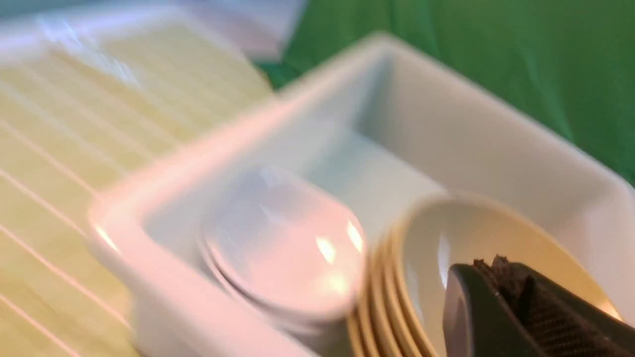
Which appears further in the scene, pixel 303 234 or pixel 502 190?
pixel 502 190

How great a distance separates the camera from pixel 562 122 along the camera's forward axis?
0.577 metres

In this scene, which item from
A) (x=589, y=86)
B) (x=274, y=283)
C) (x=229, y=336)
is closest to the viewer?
(x=229, y=336)

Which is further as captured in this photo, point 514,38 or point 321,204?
point 514,38

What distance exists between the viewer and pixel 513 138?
598 millimetres

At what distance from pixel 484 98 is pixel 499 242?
250mm

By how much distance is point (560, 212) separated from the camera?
0.612m

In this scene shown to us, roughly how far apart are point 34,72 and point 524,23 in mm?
585

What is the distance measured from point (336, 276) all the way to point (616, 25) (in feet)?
1.428

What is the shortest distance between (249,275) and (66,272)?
0.159 metres

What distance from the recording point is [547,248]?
395 mm

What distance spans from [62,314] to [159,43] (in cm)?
46.4

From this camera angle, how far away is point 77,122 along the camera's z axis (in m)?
0.487

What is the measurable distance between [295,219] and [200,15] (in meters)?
0.553

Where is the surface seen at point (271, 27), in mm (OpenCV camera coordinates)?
(-90, -296, 846)

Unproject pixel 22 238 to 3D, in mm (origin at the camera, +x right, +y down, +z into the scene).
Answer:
(-239, 44, 363)

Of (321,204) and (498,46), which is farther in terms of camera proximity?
(498,46)

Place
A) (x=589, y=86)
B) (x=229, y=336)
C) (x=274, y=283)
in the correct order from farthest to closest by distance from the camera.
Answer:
(x=589, y=86)
(x=274, y=283)
(x=229, y=336)

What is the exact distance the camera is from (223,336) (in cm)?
22.5

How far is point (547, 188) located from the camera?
1.995ft

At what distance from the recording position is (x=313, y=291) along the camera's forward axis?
0.325 m

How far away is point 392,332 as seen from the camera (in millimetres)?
290

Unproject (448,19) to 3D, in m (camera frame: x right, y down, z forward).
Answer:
(0.169, -0.216, 0.589)
